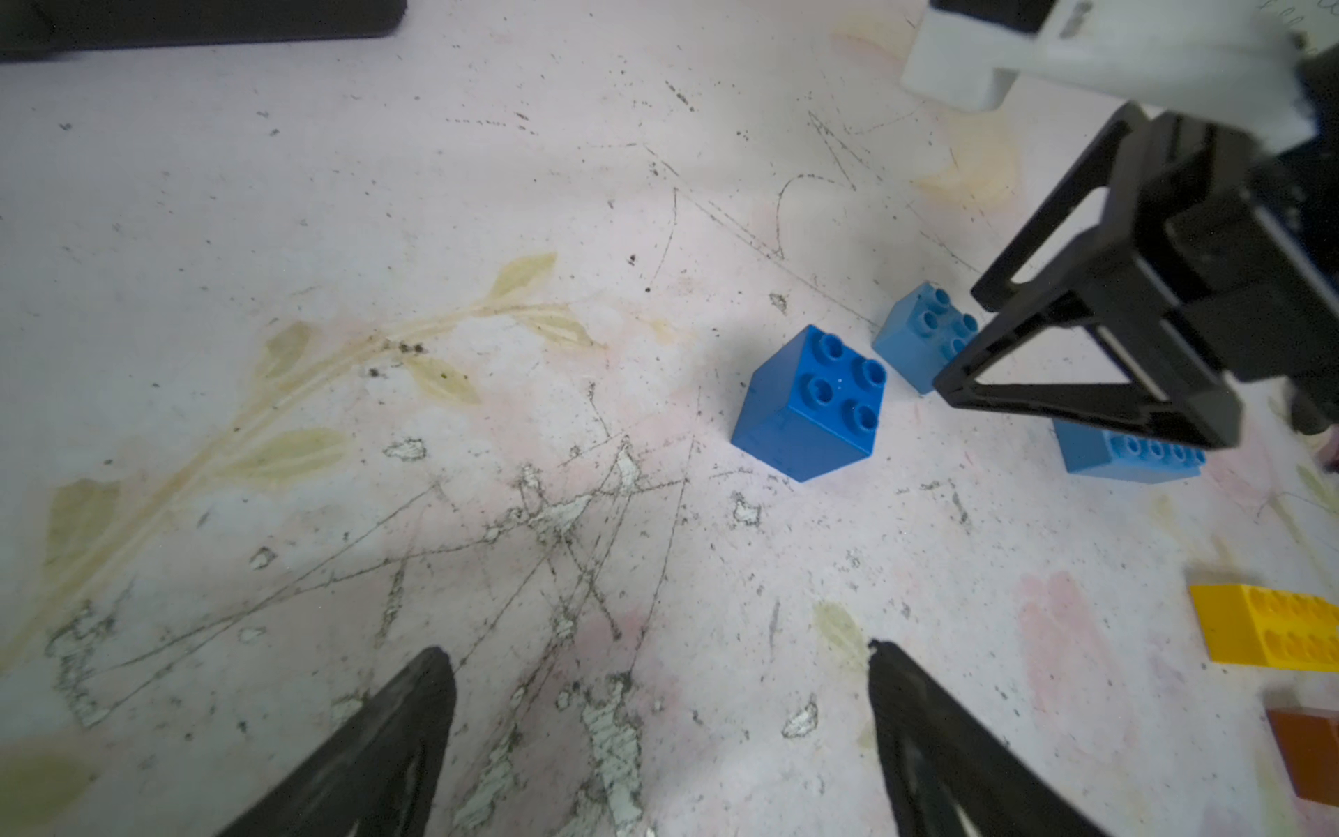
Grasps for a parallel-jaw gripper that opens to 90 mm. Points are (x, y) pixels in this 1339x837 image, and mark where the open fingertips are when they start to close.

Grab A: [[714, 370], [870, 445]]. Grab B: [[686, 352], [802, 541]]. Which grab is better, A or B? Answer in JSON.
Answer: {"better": "A", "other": "slips"}

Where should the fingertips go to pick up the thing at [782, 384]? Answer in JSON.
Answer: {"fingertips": [[737, 331], [838, 515]]}

